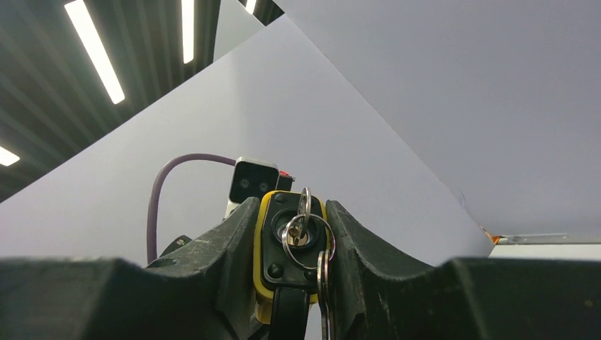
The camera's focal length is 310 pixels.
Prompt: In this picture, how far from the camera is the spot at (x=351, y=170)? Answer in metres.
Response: Approximately 0.863 m.

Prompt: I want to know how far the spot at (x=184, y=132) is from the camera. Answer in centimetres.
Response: Approximately 74.0 cm.

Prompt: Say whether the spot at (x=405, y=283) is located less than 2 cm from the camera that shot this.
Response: Nope.

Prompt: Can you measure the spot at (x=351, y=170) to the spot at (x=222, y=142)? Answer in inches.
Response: Approximately 14.1 in.

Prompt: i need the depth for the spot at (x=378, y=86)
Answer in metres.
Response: Approximately 0.858 m.

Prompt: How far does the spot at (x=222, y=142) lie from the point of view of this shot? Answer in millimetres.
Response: Approximately 764 mm.

